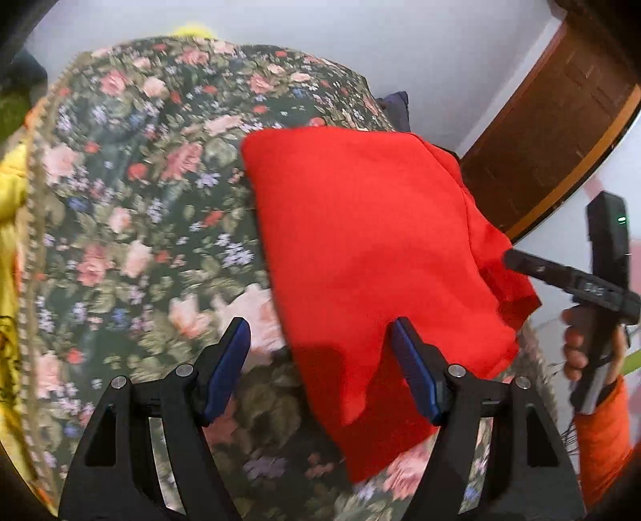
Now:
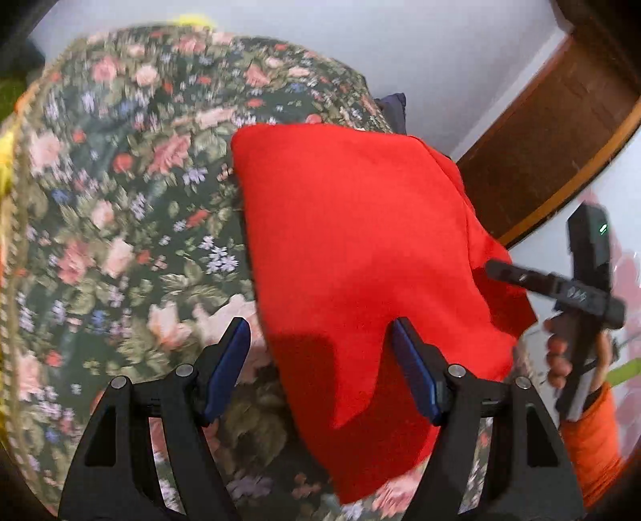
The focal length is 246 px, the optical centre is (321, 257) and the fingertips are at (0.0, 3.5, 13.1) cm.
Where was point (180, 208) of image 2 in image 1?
[195, 210]
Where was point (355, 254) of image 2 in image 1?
[358, 254]
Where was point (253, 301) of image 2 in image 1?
[268, 289]
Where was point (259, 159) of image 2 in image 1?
[268, 162]
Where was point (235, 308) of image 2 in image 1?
[251, 297]
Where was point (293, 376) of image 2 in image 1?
[304, 361]
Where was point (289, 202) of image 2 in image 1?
[296, 206]
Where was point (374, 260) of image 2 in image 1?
[376, 258]
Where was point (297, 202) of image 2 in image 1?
[302, 205]
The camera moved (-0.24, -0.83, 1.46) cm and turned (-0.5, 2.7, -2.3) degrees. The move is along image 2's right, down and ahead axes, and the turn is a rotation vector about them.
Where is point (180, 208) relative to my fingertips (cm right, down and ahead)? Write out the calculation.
Same point in image 1: (195, 210)
Lens distortion: too large to triangulate
Estimated depth: about 20.6 cm
Right of the camera: about -13.5 cm
Down from the camera: about -4.8 cm
Offset = (right, down, depth) - fingertips = (-13.5, -4.8, 20.6) - (0.0, 3.5, 13.1) = (-13.5, -8.3, 7.5) cm
Between the fingers? no
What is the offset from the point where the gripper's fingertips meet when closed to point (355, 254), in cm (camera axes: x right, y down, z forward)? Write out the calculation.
Same point in image 1: (358, 254)
Lens distortion: small
With the camera's turn undone = (358, 254) rotated by (0.5, -2.7, 2.3) degrees = (346, 253)
Parallax in x = 346 - 355 = -9 px, too small to triangulate
Estimated depth: about 12.7 cm
Right of the camera = (x - centre x) * depth / focal length = (355 - 321) * 12.7 / 246 = 1.8 cm
Down from the camera = (y - centre y) * depth / focal length = (254 - 257) * 12.7 / 246 = -0.2 cm
Offset = (right, down, depth) - fingertips = (1.8, -0.2, 12.7) - (0.0, 3.5, 13.1) = (1.8, -3.7, -0.4) cm
Between the fingers? no
